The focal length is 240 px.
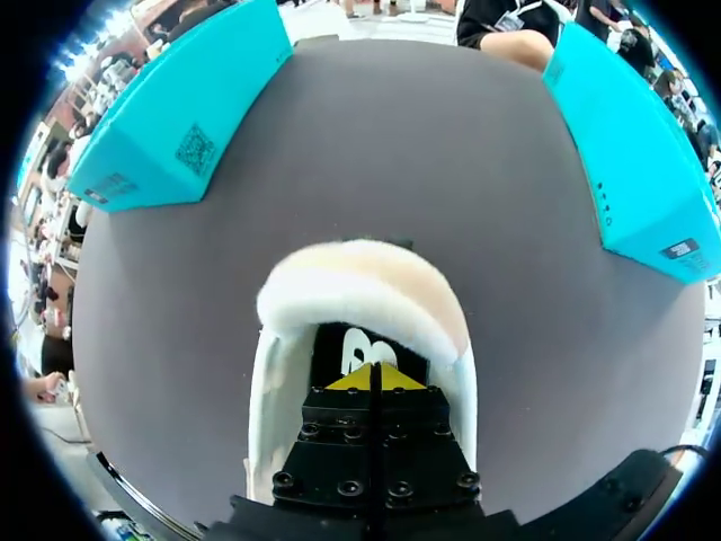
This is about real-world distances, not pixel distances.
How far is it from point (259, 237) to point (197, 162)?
114 mm

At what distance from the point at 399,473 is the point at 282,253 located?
0.162m

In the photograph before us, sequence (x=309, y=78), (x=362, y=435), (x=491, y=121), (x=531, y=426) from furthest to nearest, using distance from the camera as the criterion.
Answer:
(x=309, y=78)
(x=491, y=121)
(x=531, y=426)
(x=362, y=435)

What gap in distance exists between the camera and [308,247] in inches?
6.70

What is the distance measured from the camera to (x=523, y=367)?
0.144 metres

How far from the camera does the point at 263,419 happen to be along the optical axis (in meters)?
0.072

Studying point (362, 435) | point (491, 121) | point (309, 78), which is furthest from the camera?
point (309, 78)

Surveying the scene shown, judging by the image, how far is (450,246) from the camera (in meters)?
0.164

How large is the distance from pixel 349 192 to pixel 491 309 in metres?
0.138

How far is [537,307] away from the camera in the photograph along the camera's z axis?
0.497 feet

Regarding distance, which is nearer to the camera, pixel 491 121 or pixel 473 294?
pixel 473 294

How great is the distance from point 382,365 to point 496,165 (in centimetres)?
18.9

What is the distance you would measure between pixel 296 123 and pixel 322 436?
0.258 metres

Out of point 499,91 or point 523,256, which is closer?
point 523,256

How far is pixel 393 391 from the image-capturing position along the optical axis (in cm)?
8.3

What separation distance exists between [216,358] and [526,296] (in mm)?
253

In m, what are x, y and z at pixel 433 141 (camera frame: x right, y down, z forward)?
(0.050, -0.121, 0.183)

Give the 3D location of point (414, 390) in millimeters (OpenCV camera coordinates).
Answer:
(14, 43, 83)

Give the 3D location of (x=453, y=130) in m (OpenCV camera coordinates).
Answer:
(0.072, -0.139, 0.185)

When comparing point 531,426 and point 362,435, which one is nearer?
point 362,435

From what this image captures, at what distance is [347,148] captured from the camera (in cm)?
18.6

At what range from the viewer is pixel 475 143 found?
18.1cm

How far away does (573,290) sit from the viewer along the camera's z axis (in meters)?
0.151
